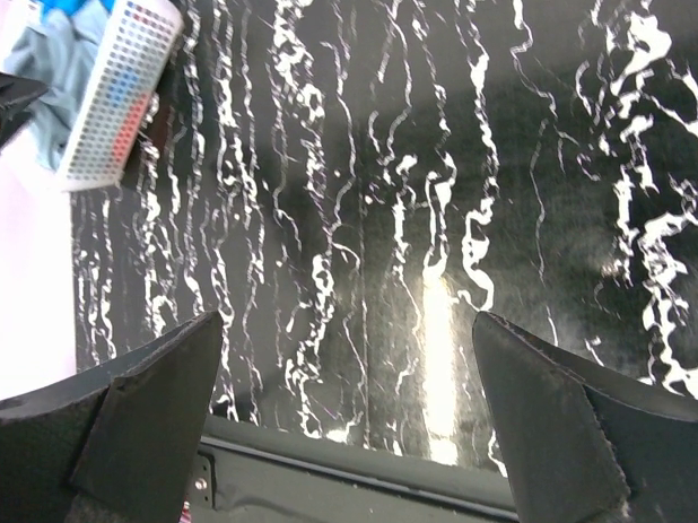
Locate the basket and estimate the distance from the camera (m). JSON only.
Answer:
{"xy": [116, 89], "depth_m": 0.571}

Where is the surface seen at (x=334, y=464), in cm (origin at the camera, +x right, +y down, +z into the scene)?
(-1.6, 22.3, 48.1)

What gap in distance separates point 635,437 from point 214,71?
0.618 m

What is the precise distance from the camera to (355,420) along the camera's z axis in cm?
46.4

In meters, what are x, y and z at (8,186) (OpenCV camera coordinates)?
(-0.569, -0.125, 0.734)

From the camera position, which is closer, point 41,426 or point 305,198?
point 41,426

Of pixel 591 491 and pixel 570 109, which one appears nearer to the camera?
pixel 591 491

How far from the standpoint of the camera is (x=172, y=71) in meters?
0.620

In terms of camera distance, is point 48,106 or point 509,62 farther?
point 48,106

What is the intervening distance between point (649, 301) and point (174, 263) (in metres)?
0.554

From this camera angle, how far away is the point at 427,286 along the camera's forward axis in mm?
420

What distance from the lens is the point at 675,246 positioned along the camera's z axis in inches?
12.47

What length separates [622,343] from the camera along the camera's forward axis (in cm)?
33.5

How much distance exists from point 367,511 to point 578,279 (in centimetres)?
31.1

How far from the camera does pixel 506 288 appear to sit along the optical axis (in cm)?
38.1

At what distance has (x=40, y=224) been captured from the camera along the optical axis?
77.0 cm

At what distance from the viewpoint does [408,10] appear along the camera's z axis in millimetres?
428
